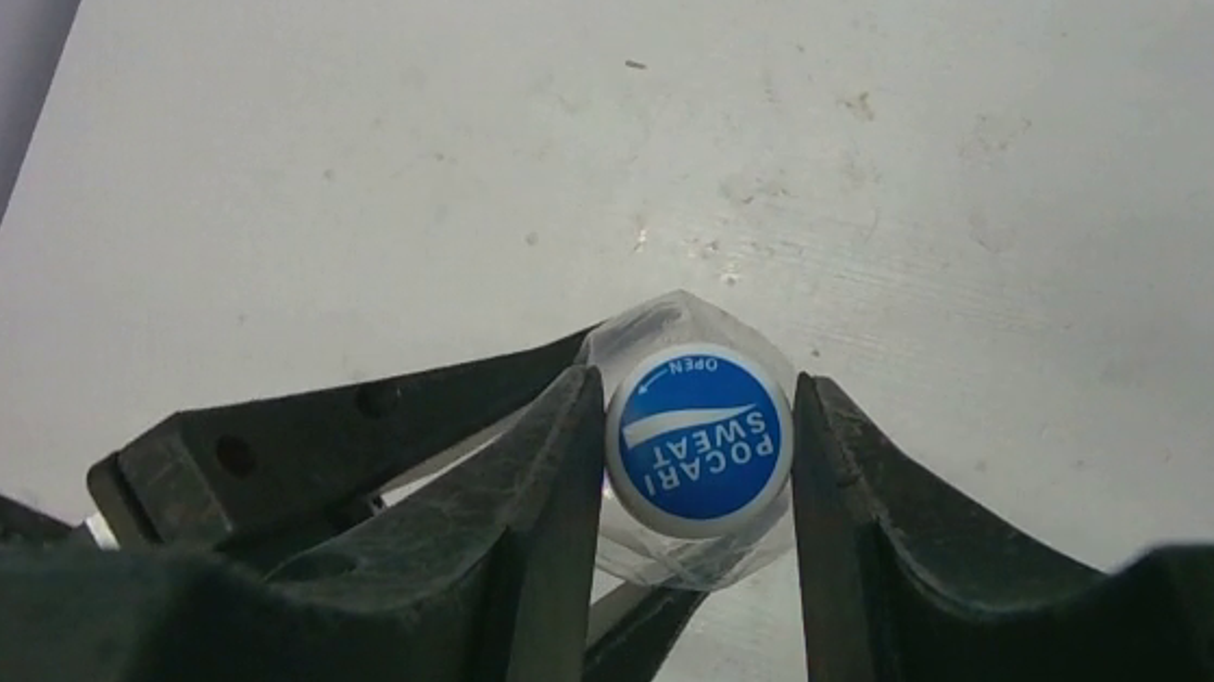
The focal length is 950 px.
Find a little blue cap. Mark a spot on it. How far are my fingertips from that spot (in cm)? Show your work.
Where the fingertips would meet: pixel (694, 388), depth ≈ 14.9 cm
Little blue cap: pixel (698, 415), depth ≈ 13.9 cm
Forward = object depth - fingertip depth = 13.9 - 14.9 = -1.0 cm
Right of the fingertips ≈ 0.1 cm
Down from the fingertips ≈ 0.3 cm
Straight-line distance = √(forward² + right² + down²) = √((-1.0)² + 0.1² + 0.3²) = 1.0 cm
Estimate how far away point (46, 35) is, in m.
0.622
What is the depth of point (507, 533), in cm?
8.3
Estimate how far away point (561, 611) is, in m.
0.105
